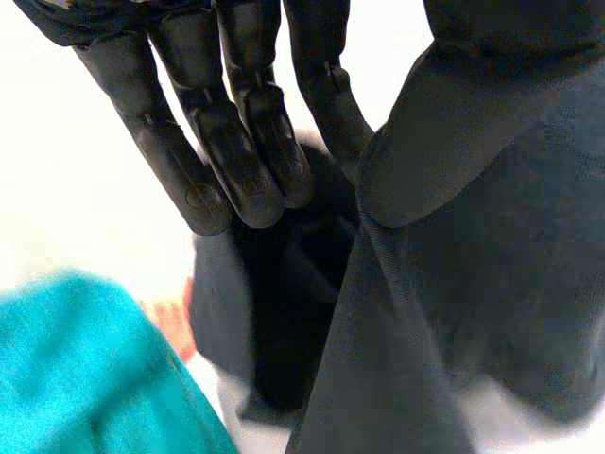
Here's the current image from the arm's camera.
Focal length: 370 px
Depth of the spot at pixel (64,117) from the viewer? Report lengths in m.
0.539 m

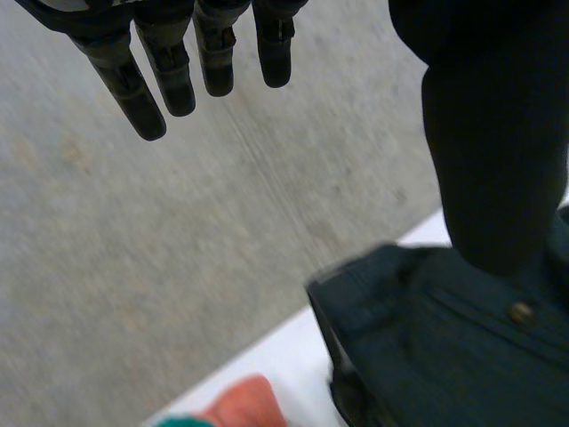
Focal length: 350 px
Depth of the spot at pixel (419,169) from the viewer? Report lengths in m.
0.702 m

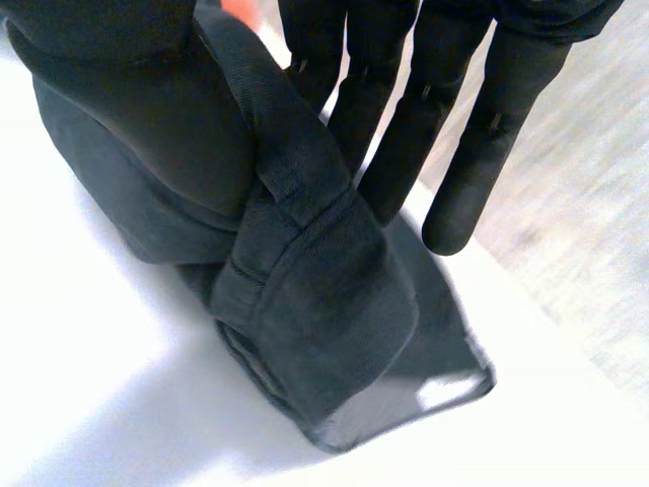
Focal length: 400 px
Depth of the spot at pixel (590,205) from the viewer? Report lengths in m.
0.543 m

